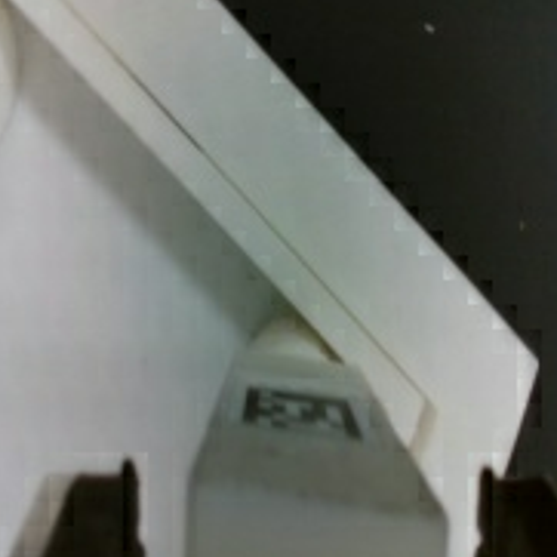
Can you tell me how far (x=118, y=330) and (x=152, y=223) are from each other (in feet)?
0.071

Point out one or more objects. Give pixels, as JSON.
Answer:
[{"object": "leg", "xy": [312, 441]}]

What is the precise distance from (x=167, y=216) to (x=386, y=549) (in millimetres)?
103

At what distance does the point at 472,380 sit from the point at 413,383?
15 millimetres

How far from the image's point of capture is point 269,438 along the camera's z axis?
7.2cm

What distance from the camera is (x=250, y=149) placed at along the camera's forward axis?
0.400 ft

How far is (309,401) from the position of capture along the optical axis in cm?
8.9

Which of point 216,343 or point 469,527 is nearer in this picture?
point 469,527

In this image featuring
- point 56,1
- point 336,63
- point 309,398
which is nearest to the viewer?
point 309,398

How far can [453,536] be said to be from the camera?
12.9 cm

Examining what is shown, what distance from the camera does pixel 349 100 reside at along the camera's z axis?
15.0 centimetres

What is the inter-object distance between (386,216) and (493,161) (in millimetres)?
50

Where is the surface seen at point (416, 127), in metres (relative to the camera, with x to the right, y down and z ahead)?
(0.043, -0.027, 0.151)

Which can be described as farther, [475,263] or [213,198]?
[475,263]

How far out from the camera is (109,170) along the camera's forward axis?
14.8 centimetres

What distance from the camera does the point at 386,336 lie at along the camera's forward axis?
0.126m

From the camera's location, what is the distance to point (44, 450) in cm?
15.1

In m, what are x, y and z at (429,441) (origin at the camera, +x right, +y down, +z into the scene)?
(0.039, 0.024, 0.128)
